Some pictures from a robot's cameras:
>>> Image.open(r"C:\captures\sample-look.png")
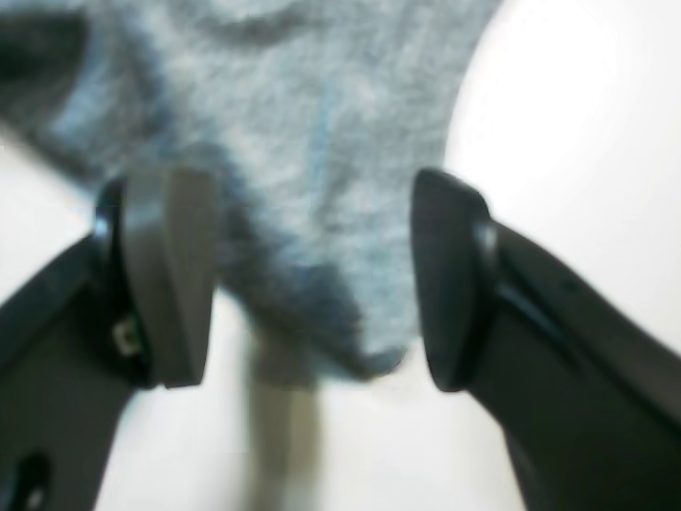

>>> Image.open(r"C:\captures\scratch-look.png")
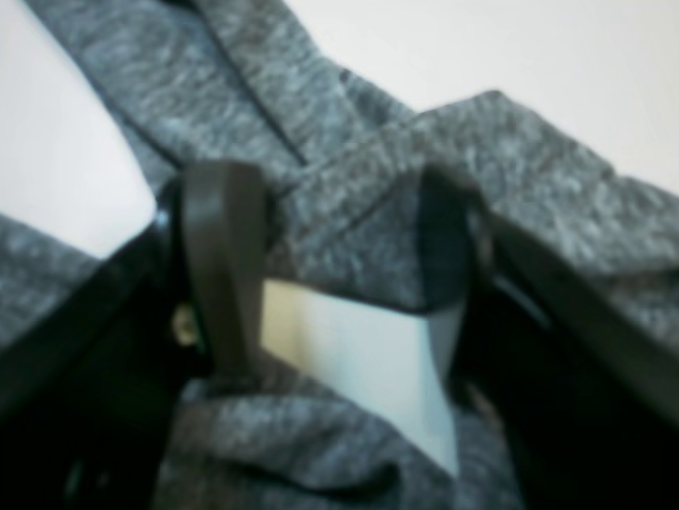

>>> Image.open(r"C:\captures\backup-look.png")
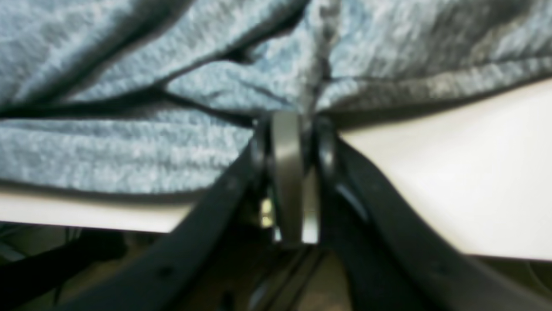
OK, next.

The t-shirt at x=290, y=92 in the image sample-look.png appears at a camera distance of 15 cm.
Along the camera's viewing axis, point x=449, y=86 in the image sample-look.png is 17 cm out.
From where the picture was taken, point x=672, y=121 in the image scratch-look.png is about 14 cm away.
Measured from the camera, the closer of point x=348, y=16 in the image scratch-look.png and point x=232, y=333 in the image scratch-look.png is point x=232, y=333 in the image scratch-look.png.
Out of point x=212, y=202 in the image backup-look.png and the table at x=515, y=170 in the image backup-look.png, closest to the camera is point x=212, y=202 in the image backup-look.png.
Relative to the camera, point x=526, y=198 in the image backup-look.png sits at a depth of 10 cm.
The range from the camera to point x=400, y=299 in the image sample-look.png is 16 cm.
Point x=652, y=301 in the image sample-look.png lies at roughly 21 cm from the camera.
